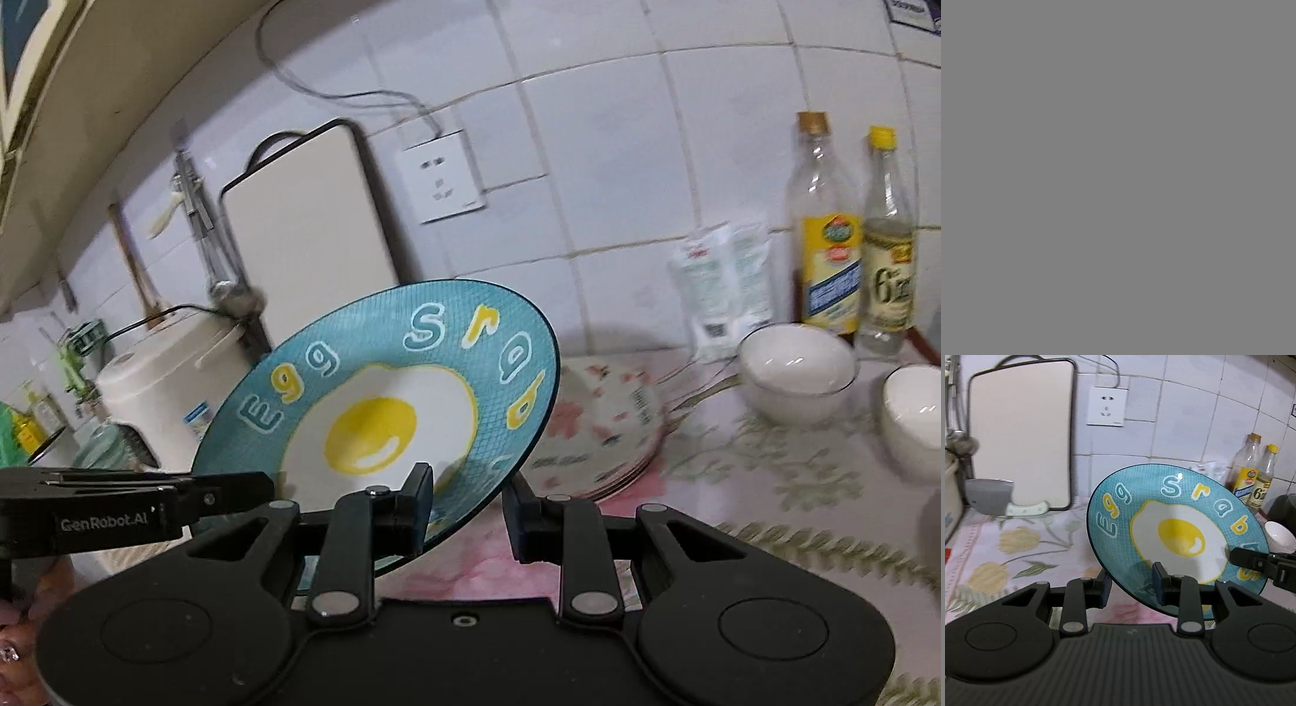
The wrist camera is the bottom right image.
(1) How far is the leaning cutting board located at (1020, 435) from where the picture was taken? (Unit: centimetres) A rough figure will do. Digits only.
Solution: 38
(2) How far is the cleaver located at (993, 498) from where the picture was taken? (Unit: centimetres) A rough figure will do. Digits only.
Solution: 44
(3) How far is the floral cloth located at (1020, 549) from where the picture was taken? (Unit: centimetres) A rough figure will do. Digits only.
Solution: 38
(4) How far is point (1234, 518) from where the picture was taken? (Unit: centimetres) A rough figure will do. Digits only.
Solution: 22
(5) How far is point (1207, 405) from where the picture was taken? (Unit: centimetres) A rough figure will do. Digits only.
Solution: 40
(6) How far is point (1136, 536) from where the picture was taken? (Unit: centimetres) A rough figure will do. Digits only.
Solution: 20
